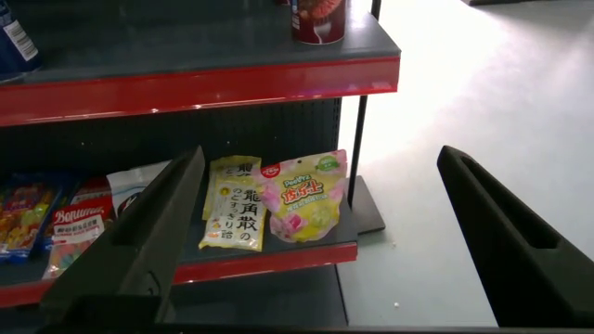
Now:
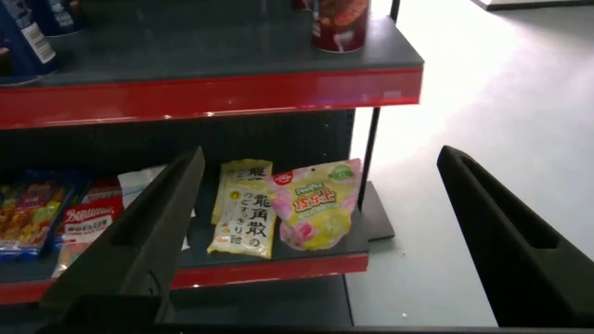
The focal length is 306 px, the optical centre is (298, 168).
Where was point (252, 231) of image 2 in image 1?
[243, 225]
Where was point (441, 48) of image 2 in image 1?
[427, 43]
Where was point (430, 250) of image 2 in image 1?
[420, 241]
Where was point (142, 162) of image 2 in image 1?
[130, 162]
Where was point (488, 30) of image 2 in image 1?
[472, 24]
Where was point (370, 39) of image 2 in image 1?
[349, 31]
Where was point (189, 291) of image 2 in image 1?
[183, 287]
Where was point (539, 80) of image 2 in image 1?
[522, 72]
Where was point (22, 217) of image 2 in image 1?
[10, 220]
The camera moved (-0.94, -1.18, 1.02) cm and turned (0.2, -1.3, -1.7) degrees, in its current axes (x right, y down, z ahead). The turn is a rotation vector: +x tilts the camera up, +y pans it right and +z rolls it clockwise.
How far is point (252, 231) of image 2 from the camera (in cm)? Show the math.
In image 1: (243, 225)
Lens distortion: small
Without the rotation = (243, 225) rotated by (-0.2, 1.3, 1.7) degrees = (248, 224)
Disparity in y = 224 - 231 = -7 px, too small to triangulate
Depth by eye ≈ 65.8 cm
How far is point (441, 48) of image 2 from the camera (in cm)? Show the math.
In image 1: (427, 43)
Lens distortion: small
Without the rotation = (427, 43) rotated by (-0.2, 1.3, 1.7) degrees = (439, 47)
Disparity in x = 439 - 441 = -2 px, too small to triangulate
Depth by eye ≈ 217.0 cm
